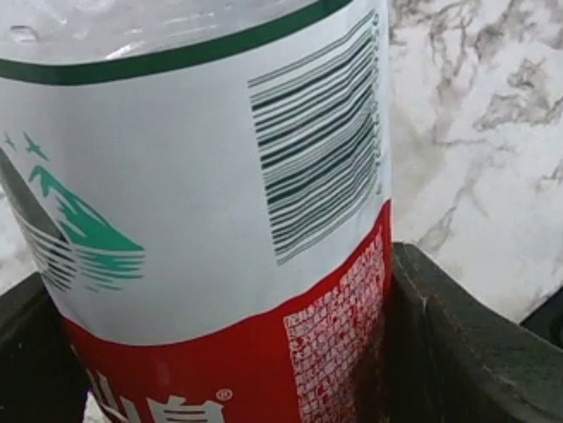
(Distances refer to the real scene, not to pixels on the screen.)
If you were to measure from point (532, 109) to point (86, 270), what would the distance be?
0.425 meters

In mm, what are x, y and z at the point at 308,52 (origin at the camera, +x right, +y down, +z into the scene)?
(3, -17, 78)

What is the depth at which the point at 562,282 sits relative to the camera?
0.469 m

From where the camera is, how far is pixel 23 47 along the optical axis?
0.073m

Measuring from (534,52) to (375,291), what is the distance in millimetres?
407

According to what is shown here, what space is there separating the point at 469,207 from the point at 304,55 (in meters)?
0.380

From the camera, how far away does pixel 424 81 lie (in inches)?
17.10

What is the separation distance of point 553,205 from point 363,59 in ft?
1.367

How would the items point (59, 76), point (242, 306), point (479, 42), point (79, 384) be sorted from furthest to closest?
point (479, 42) > point (79, 384) > point (242, 306) > point (59, 76)

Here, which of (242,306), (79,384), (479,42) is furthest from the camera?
(479,42)

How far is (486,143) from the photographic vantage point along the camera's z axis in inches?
17.77

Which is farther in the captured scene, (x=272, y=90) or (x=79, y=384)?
(x=79, y=384)

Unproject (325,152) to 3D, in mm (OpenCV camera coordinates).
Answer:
(5, -7, 87)

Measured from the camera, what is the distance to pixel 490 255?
1.465 feet

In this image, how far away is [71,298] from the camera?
0.099 meters

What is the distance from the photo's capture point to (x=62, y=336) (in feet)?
0.371

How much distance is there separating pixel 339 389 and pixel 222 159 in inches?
1.87

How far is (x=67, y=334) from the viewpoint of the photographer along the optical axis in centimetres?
11.0

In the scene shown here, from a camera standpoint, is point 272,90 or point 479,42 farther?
point 479,42

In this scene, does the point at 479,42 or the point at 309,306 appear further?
the point at 479,42

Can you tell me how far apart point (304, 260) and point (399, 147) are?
339 mm

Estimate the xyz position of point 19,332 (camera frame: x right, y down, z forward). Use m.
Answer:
(-0.034, 0.016, 0.097)

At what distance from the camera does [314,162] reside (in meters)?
0.087
